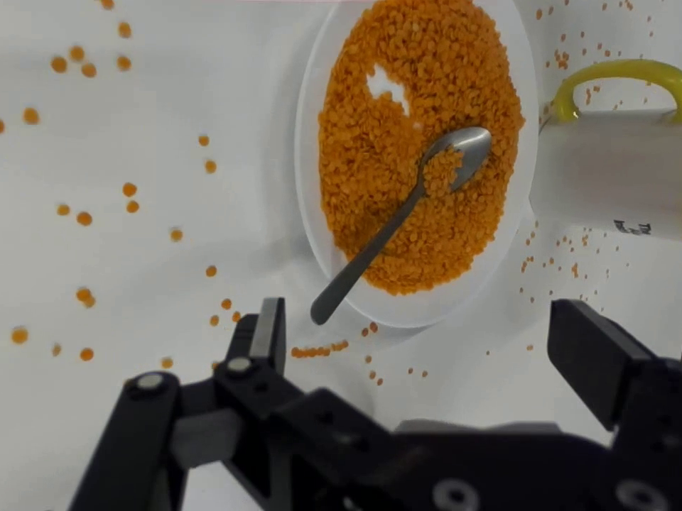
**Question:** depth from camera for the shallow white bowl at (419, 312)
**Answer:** 26.6 cm

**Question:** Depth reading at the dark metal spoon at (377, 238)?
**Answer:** 23.2 cm

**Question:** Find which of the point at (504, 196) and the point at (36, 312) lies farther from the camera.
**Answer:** the point at (504, 196)

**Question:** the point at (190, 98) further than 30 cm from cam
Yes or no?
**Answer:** no

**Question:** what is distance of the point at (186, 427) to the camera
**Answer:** 9.9 cm

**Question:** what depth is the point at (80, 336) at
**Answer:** 16.5 cm

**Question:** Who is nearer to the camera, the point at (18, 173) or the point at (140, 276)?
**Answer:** the point at (18, 173)

